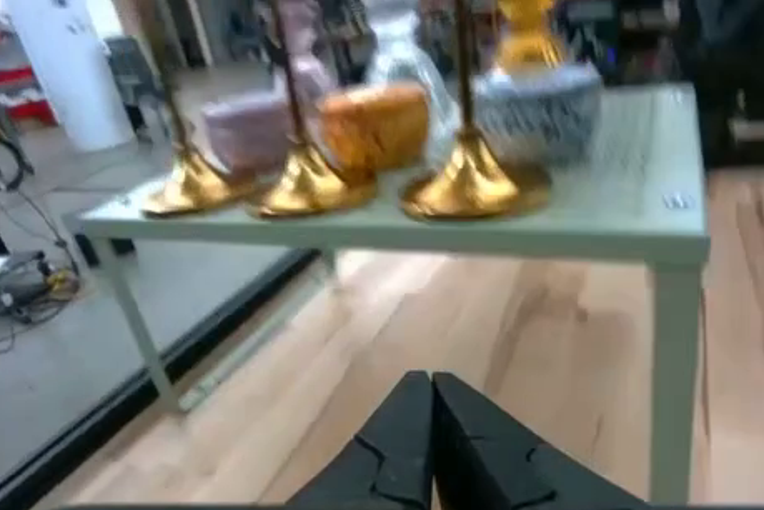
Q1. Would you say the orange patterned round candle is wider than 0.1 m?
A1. no

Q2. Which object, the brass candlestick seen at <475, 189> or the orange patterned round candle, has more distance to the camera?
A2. The orange patterned round candle is the more distant one.

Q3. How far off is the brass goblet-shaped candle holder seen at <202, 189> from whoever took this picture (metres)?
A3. 0.291 m or so.

